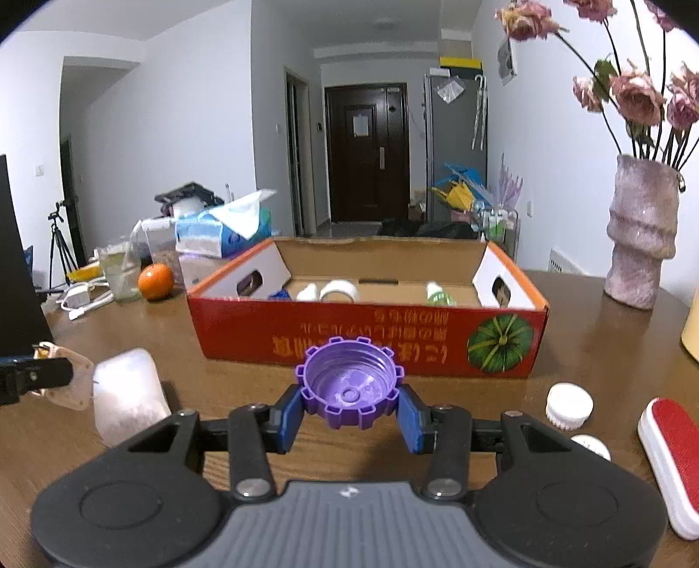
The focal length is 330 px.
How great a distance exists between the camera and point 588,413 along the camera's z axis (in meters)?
0.194

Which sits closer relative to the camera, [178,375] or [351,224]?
[178,375]

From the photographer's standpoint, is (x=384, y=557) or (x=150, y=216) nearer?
(x=384, y=557)

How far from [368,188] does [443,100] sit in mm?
2192

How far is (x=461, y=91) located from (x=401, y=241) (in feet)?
9.021

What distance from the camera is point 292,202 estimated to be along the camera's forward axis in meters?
3.426

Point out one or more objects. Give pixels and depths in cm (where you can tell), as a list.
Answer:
- white plastic container (127, 396): 20.0 cm
- pink vase (640, 238)
- red-and-white brush (673, 455)
- open red cardboard box (367, 334)
- purple notched bottle cap (350, 385): 15.3 cm

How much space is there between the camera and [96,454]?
0.187 metres

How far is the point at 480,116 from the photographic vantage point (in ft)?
7.610

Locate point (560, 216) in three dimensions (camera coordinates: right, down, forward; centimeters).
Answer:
(92.7, -43.9, 118.0)

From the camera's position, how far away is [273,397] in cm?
26.2

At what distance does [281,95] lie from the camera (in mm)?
2743

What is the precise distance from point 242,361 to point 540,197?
5.462 feet

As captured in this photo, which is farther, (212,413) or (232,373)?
(232,373)

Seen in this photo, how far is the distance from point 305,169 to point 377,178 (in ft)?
3.801

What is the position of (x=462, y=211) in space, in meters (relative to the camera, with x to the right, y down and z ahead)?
(0.890, -0.834, 2.410)

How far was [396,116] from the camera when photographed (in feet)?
12.830

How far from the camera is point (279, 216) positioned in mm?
3093
